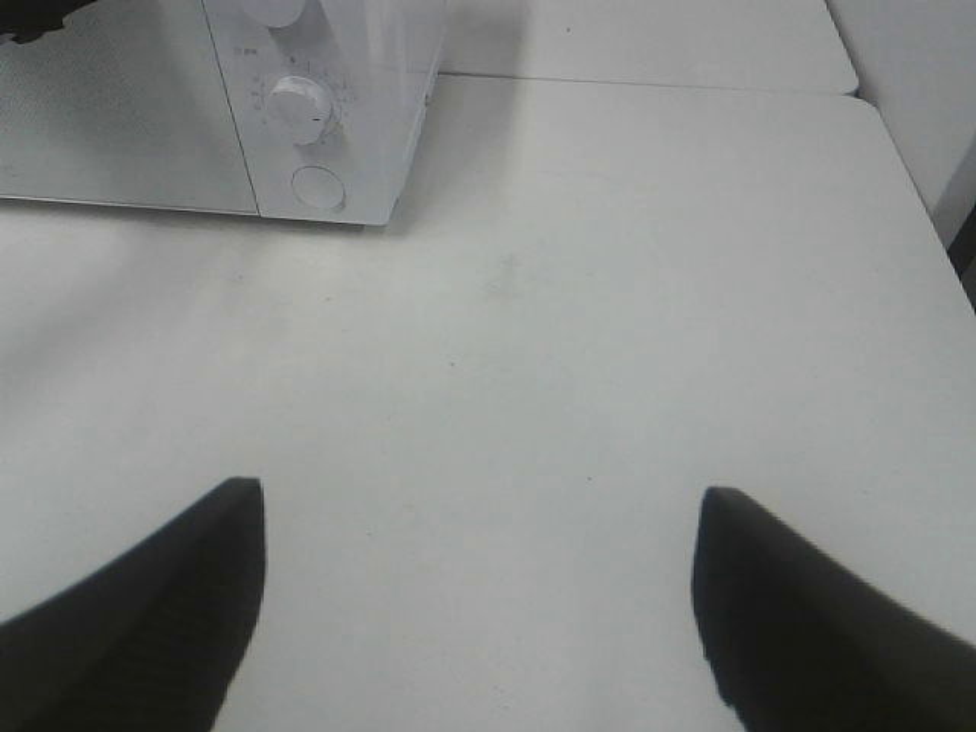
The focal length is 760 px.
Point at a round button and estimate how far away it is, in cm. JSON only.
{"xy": [316, 186], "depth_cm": 51.2}
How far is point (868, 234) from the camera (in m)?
0.545
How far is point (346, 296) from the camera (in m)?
0.502
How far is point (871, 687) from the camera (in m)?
0.077
